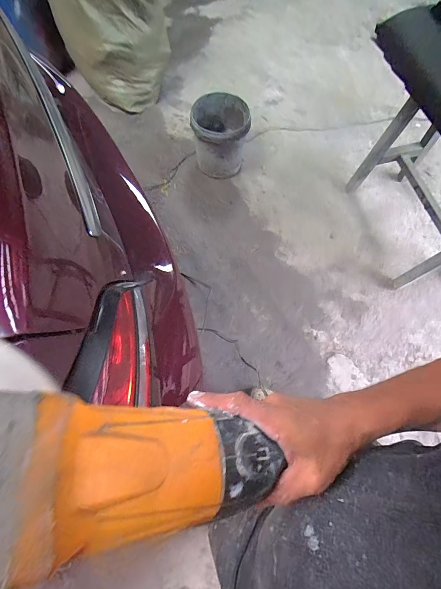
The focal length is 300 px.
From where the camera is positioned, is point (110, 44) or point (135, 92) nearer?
point (110, 44)

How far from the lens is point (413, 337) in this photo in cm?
138.7

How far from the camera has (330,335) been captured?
4.569ft

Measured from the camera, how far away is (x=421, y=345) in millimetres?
1381

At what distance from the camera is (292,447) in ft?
0.838

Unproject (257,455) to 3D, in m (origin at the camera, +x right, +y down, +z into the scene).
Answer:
(0.029, 0.128, 0.239)

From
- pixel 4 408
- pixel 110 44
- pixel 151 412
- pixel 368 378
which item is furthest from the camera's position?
pixel 110 44

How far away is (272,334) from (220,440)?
1166mm

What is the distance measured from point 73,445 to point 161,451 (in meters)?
0.056

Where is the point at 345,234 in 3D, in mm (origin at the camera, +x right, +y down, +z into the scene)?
(661, -316, 1580)

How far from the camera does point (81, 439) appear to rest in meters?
0.162

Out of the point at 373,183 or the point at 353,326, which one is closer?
the point at 353,326

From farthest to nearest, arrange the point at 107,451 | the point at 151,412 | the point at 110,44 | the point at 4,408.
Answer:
the point at 110,44 > the point at 151,412 > the point at 107,451 > the point at 4,408

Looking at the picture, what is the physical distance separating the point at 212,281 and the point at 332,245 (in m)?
0.655

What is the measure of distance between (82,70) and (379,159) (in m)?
1.668

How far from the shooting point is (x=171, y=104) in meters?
1.755

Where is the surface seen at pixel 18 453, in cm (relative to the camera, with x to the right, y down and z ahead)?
(-9.3, 7.3, 13.8)

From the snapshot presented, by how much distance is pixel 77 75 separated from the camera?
5.457ft

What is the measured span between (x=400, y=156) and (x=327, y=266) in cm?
69.2

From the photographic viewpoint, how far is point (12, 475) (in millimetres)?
133

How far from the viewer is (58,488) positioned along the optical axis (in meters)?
0.143

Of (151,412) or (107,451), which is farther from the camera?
(151,412)

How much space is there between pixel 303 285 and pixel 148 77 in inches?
54.15
